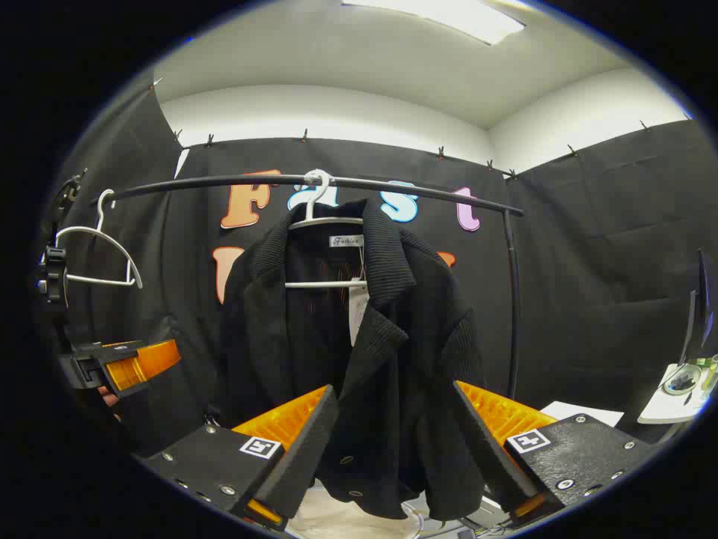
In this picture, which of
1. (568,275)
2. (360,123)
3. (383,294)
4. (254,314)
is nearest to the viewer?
(383,294)

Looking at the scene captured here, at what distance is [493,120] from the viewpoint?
199.0 cm

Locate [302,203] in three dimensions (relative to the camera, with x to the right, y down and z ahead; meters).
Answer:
(-0.092, -0.118, 0.363)

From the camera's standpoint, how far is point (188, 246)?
0.922 m

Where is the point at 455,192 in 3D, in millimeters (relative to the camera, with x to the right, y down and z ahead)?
(588, -558, 1340)

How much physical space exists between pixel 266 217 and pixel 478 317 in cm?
122.8

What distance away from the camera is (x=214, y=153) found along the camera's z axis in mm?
995

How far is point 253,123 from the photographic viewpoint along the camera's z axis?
139.1cm

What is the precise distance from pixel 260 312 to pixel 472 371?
0.914ft

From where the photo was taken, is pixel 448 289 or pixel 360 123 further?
pixel 360 123

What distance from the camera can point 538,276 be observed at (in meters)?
1.157

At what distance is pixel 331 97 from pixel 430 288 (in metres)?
2.263

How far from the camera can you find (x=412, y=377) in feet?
0.798

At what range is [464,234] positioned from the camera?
1307mm

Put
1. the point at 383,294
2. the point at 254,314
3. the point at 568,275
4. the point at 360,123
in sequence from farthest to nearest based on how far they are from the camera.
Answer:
the point at 360,123, the point at 568,275, the point at 254,314, the point at 383,294

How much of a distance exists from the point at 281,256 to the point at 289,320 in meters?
0.104

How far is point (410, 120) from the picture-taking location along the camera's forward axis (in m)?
1.838

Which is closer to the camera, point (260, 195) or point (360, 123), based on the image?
point (260, 195)

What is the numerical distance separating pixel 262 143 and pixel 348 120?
3.043 ft

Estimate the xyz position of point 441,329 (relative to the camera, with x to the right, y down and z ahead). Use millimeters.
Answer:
(87, 73, 237)

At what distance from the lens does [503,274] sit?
1.310 meters

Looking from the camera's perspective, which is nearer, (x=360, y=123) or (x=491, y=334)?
(x=491, y=334)

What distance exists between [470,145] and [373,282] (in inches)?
104.49
